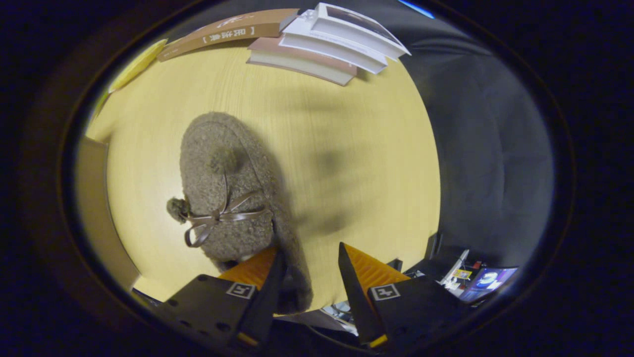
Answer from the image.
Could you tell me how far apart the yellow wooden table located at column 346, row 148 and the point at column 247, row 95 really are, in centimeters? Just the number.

16

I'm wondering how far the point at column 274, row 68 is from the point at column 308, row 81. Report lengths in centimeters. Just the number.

6

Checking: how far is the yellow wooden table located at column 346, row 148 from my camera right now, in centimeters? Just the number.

22

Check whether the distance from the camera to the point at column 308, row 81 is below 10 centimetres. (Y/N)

N

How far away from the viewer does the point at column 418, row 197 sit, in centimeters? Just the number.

27

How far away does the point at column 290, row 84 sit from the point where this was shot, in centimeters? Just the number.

19

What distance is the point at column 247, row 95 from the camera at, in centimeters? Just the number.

17

